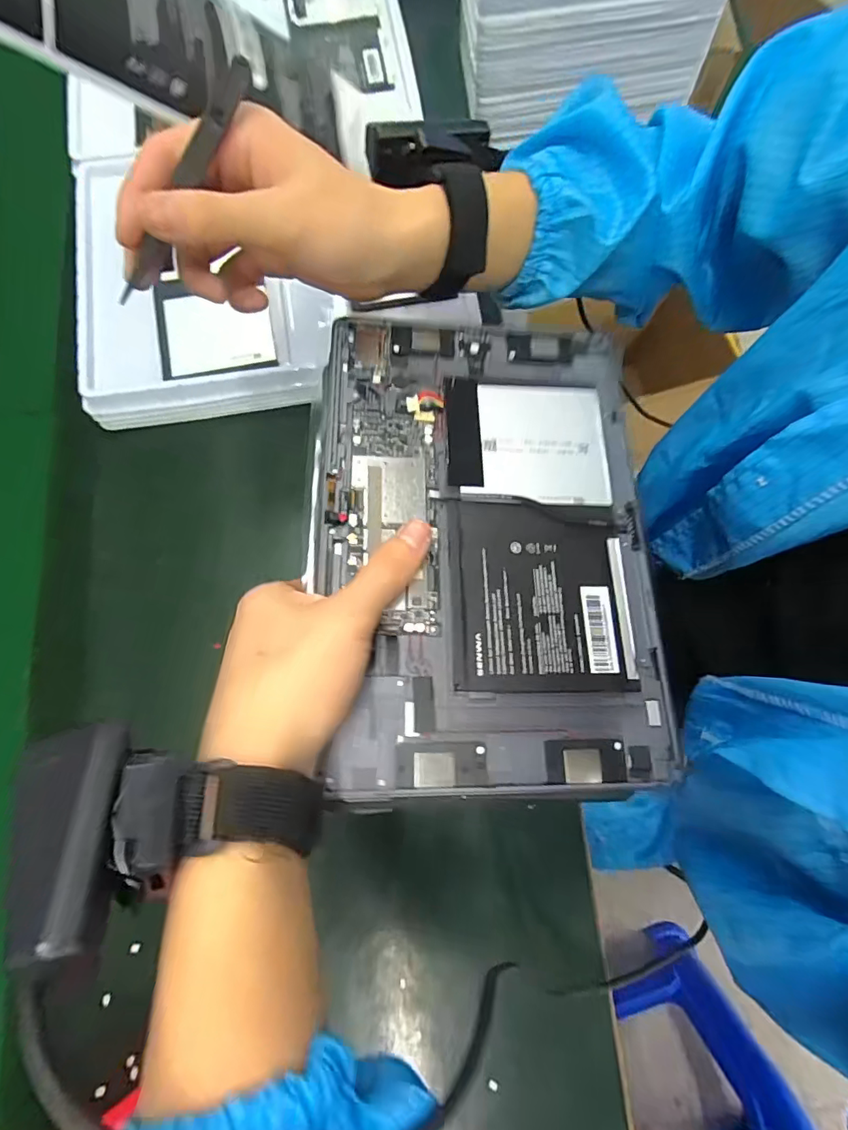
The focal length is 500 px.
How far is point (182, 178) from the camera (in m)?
0.224
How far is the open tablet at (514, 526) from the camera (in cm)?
25.9
